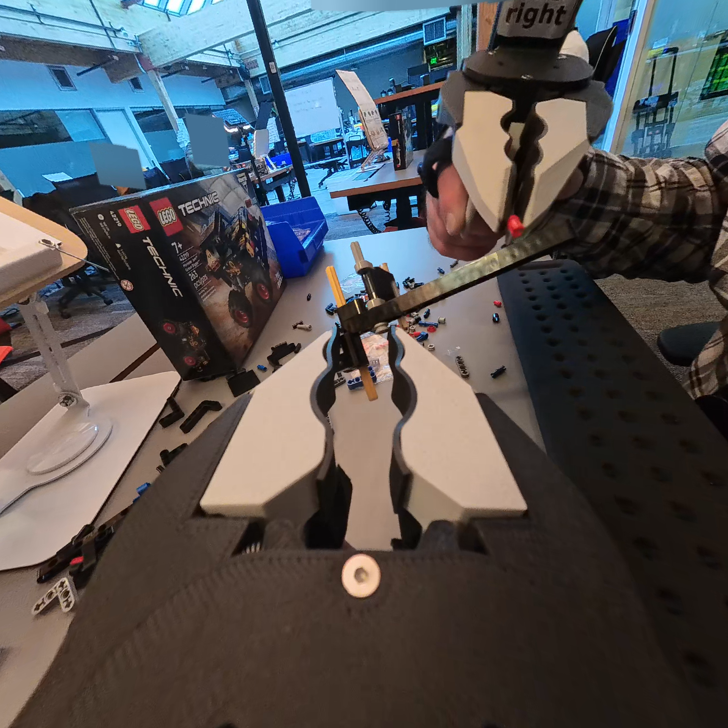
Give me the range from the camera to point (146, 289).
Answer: about 306 millimeters
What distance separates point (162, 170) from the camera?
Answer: about 3365 millimeters
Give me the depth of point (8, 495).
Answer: about 280 millimeters
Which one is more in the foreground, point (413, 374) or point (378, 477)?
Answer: point (413, 374)
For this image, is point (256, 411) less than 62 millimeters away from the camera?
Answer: nope
